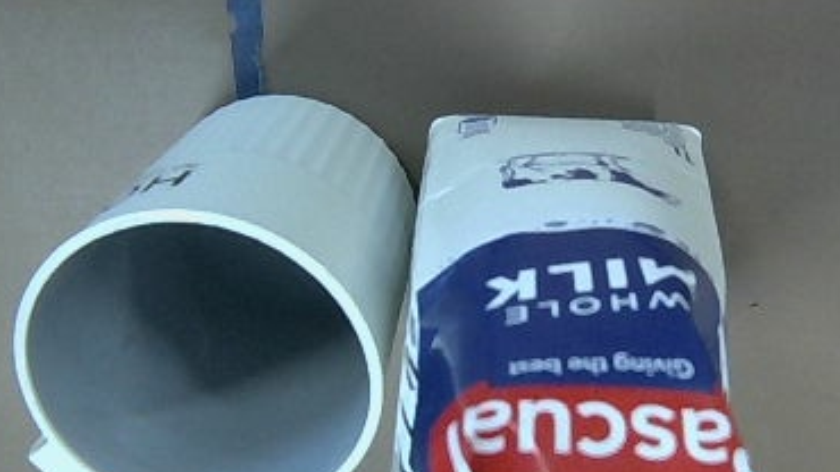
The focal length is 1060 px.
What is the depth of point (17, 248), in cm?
33.3
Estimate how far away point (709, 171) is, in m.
0.311
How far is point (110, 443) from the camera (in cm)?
25.9
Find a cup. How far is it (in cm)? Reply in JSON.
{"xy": [203, 339], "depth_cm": 31.4}
